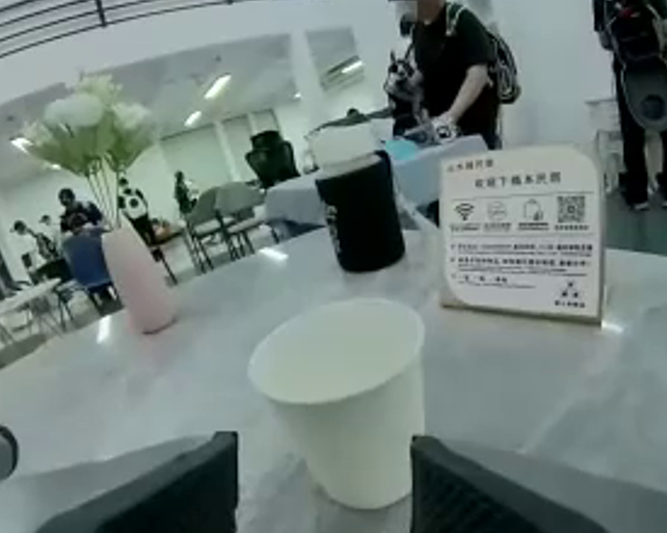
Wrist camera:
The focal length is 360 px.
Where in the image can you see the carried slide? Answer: No carried slide in this image.
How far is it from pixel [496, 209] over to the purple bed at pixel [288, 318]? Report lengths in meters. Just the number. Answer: Not in the image.
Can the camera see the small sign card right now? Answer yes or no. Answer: Yes.
